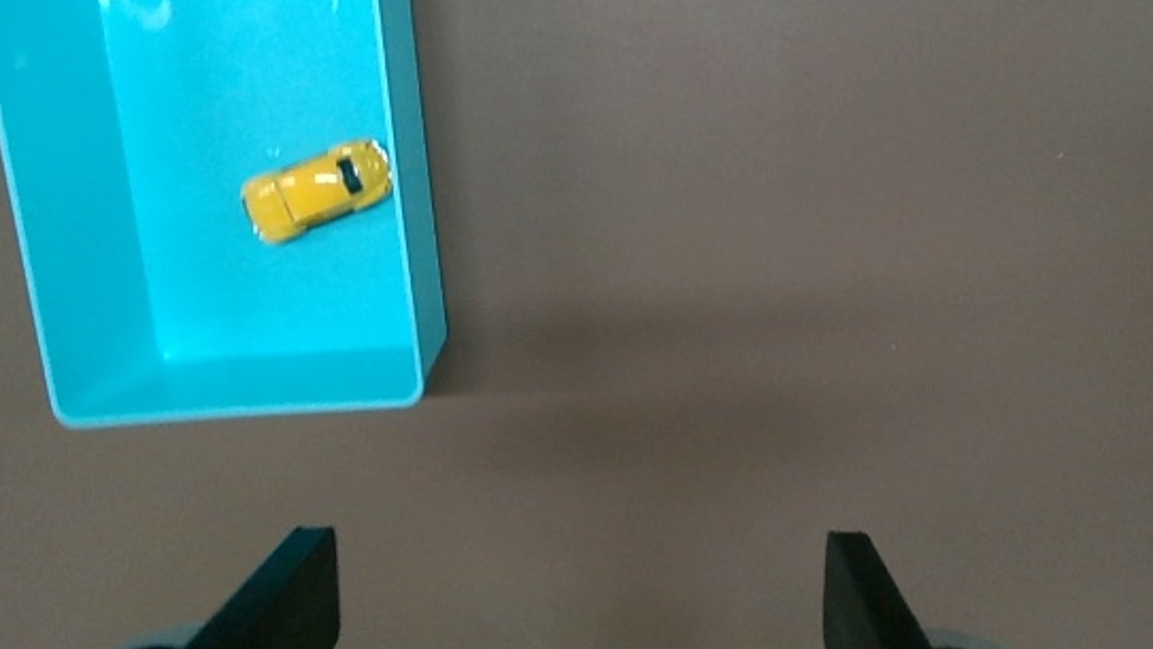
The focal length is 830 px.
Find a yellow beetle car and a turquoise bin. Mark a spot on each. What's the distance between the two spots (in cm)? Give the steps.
Yellow beetle car: pixel (345, 179), depth ≈ 56.7 cm
Turquoise bin: pixel (190, 37), depth ≈ 58.6 cm
Offset in the image plane ≈ 15.8 cm
Depth offset = 58.6 - 56.7 = 1.9 cm
Total distance = sqrt(offset in the image plane^2 + depth offset^2) = sqrt(15.8^2 + 1.9^2) = 15.9 cm
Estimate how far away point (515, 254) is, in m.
0.61
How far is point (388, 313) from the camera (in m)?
0.62
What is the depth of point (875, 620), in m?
0.12
